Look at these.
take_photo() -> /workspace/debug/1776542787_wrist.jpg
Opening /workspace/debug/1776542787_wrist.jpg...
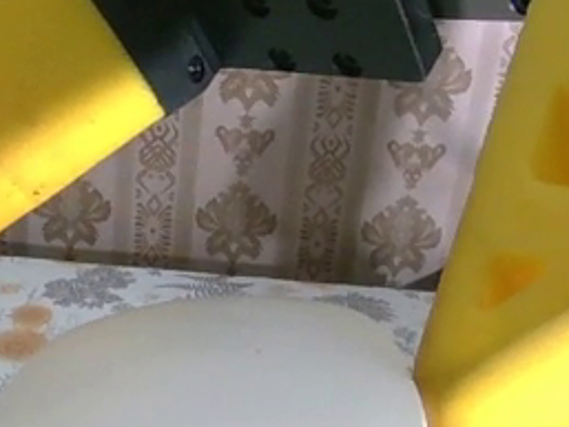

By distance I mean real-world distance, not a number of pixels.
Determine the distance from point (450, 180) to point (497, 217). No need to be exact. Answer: 662 mm
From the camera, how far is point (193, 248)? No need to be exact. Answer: Maybe 738 mm.
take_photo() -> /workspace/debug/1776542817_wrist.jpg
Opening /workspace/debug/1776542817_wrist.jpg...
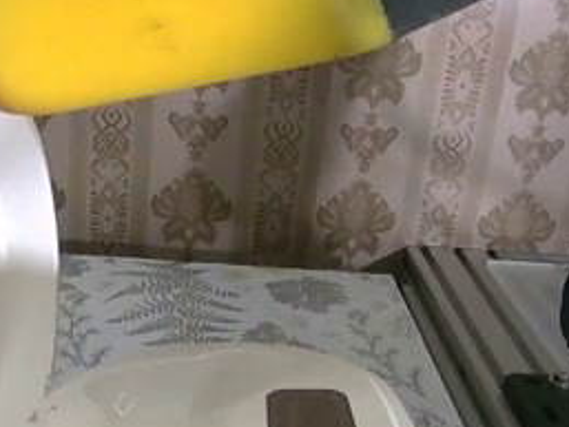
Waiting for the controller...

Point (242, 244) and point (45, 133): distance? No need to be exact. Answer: My estimate is 191 mm.
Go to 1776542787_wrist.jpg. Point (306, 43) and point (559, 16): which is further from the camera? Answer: My answer is point (306, 43).
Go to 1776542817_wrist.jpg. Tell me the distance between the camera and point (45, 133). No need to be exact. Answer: Roughly 692 mm from the viewpoint.
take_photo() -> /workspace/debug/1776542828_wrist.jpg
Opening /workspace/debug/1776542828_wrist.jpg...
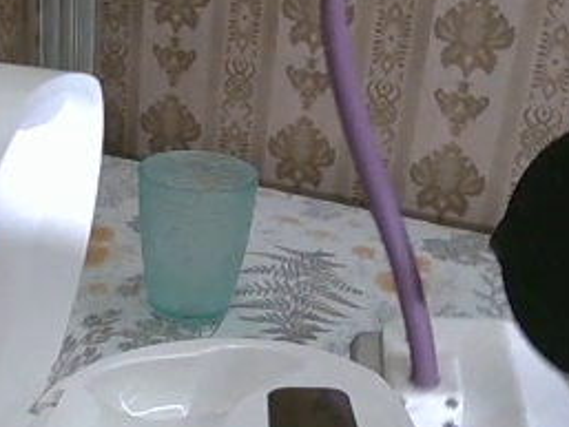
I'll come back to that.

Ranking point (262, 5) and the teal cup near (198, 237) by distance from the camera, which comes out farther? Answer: My answer is point (262, 5).
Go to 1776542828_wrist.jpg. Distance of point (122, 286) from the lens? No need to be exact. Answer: 598 mm from the camera.
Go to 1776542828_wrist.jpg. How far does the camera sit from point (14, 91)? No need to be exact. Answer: The depth is 65 mm.
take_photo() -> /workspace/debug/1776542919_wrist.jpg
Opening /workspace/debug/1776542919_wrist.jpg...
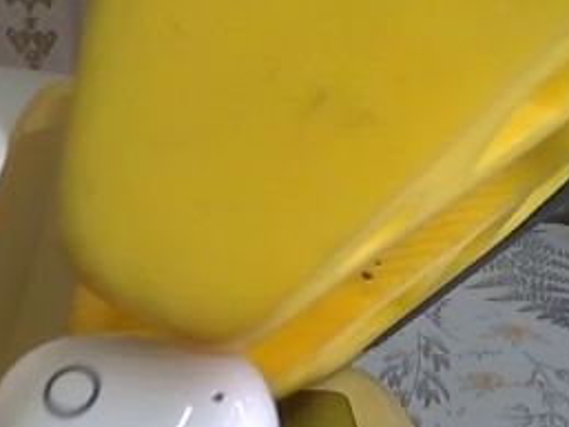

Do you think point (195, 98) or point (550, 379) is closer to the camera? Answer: Closer: point (195, 98)
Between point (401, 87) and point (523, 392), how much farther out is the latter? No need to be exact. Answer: Close to 409 mm.
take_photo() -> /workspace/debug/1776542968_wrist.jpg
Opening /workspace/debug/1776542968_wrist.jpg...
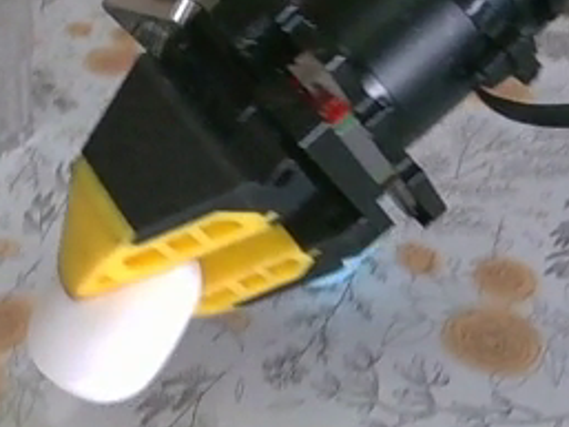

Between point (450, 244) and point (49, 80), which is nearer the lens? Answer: Point (450, 244) is in front.
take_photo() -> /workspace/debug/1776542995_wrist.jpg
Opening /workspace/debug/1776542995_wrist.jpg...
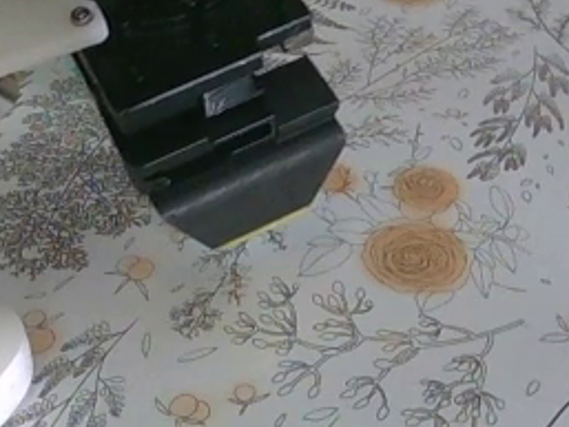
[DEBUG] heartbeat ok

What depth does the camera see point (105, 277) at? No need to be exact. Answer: I'd say 324 mm.
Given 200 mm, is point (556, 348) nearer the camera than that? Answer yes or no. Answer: no
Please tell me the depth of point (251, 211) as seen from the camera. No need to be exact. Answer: Close to 267 mm.
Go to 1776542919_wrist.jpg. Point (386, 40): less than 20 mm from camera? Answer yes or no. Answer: no
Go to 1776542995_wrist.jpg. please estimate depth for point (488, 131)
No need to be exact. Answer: About 392 mm.
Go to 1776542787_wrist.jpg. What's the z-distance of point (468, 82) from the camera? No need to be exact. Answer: 702 mm.
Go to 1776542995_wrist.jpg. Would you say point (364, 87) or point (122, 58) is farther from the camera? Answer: Point (364, 87) is the more distant one.
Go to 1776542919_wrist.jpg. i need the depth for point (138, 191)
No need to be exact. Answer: Somewhere near 53 mm.
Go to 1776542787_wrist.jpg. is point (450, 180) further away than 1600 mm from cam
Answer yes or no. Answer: no
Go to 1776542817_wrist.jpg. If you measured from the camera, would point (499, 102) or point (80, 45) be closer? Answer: Point (80, 45), it seems.
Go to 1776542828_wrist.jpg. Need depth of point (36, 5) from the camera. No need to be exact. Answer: 842 mm.
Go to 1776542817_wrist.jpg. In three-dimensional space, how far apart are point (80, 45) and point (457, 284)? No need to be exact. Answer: Best guess: 645 mm.
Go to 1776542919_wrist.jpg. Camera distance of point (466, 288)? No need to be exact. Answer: 556 mm.
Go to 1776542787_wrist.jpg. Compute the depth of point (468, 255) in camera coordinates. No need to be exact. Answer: Maybe 81 mm.
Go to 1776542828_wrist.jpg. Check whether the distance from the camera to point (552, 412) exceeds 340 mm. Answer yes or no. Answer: no
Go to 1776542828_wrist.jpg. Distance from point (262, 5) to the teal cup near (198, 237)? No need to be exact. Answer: Close to 356 mm.
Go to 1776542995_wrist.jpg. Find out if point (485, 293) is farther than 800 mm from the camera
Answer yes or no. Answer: no
